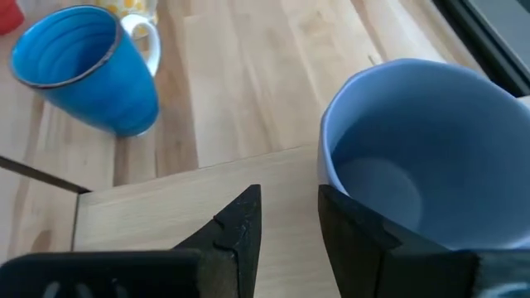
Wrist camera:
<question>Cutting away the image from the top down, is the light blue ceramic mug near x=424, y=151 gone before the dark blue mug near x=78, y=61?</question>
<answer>No</answer>
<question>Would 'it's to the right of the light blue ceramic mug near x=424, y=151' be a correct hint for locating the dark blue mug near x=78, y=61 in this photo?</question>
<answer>No</answer>
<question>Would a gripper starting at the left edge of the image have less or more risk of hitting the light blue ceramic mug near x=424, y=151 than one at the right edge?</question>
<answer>Less</answer>
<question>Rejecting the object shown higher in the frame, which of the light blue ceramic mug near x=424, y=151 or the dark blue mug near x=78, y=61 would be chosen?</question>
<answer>The light blue ceramic mug</answer>
